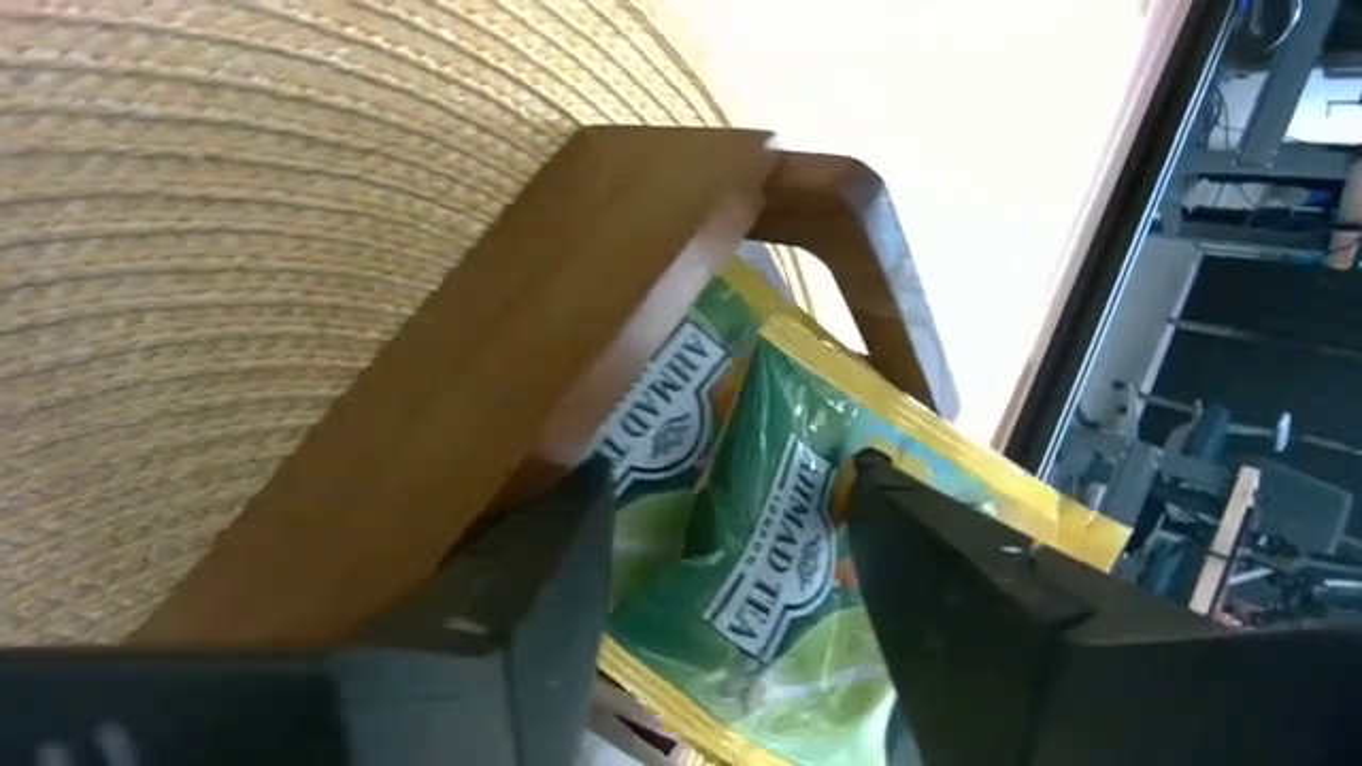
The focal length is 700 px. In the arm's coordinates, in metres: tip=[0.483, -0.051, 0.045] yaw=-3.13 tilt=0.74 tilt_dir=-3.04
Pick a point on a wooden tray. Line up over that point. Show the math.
Wooden tray: pixel (607, 320)
Going straight down, the gripper lands at: (745, 496)
Error right in the picture ≈ -0.021 m
Error up in the picture ≈ 0.030 m
Picture right, in the arm's axes = (cos(yaw), sin(yaw)) = (cos(-3.13), sin(-3.13)) = (-1.000, -0.012)
Picture up, in the arm's axes = (-sin(yaw), cos(yaw)) = (0.012, -1.000)
Move = error right × picture right + error up × picture up = -0.021 × (-1.000, -0.012) + 0.030 × (0.012, -1.000) = (0.021, -0.030) m
Target = tip + move = (0.483, -0.051) + (0.021, -0.030) = (0.504, -0.081) m
Length of the move = √(0.021² + (-0.030)²) = 0.037 m
Lined up before moving (within 0.02 m)? 0.037 ≥ 0.02, so no
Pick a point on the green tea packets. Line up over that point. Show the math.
Green tea packets: pixel (777, 530)
Going straight down, the gripper lands at: (745, 496)
Error right in the picture ≈ 0.002 m
Error up in the picture ≈ -0.004 m
Picture right, in the arm's axes = (cos(yaw), sin(yaw)) = (cos(-3.13), sin(-3.13)) = (-1.000, -0.012)
Picture up, in the arm's axes = (-sin(yaw), cos(yaw)) = (0.012, -1.000)
Move = error right × picture right + error up × picture up = 0.002 × (-1.000, -0.012) + (-0.004) × (0.012, -1.000) = (-0.002, 0.004) m
Target = tip + move = (0.483, -0.051) + (-0.002, 0.004) = (0.481, -0.047) m
Length of the move = √((-0.002)² + 0.004²) = 0.004 m
Lined up before moving (within 0.02 m)? 0.004 < 0.02, so yes
